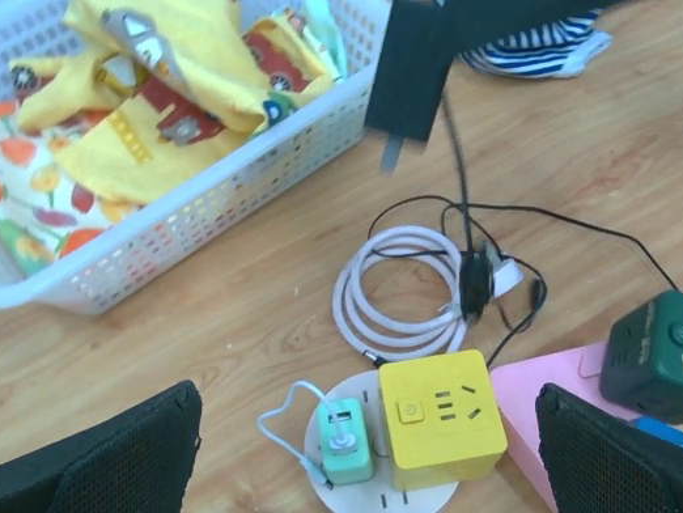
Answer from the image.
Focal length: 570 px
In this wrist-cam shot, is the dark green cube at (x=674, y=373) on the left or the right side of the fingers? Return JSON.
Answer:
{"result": "right"}
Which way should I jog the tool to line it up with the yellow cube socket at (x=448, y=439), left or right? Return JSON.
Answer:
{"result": "right"}
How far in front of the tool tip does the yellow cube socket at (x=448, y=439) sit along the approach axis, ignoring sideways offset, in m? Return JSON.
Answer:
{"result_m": 0.059}
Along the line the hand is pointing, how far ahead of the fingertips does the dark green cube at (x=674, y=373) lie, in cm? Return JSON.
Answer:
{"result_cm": 8.9}
